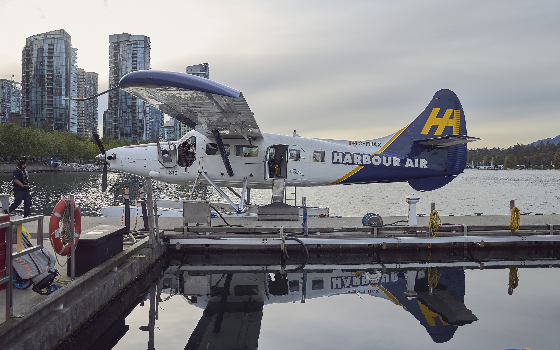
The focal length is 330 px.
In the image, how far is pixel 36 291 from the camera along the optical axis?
371 centimetres

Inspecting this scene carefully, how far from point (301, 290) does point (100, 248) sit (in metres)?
3.44

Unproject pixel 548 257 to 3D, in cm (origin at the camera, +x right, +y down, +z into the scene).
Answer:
(686, 210, 833)

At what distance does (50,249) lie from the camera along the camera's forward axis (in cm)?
563

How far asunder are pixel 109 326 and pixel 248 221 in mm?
4560

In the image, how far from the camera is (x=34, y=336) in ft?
9.97

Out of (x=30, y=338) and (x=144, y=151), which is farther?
(x=144, y=151)

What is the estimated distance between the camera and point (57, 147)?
2539 inches

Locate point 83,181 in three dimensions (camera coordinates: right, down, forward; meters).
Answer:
(-22.45, 0.76, 37.25)

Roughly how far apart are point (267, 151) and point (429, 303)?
5.77 meters

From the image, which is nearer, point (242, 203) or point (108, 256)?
point (108, 256)

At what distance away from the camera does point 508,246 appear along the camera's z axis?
8.55 m

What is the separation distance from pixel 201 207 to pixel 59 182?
115 ft

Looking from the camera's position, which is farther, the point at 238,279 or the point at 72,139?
the point at 72,139

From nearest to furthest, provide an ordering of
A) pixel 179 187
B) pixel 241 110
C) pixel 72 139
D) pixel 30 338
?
1. pixel 30 338
2. pixel 241 110
3. pixel 179 187
4. pixel 72 139

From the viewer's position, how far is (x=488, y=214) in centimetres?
1998

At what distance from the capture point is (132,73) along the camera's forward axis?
20.1ft

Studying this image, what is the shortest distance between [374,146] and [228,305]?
22.5 ft

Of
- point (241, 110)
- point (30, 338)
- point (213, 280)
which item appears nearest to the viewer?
point (30, 338)

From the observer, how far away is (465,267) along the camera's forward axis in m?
7.47

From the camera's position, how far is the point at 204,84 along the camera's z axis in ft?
20.8

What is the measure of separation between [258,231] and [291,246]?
1351mm

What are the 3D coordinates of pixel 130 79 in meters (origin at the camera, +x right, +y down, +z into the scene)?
(-2.85, -1.82, 6.23)
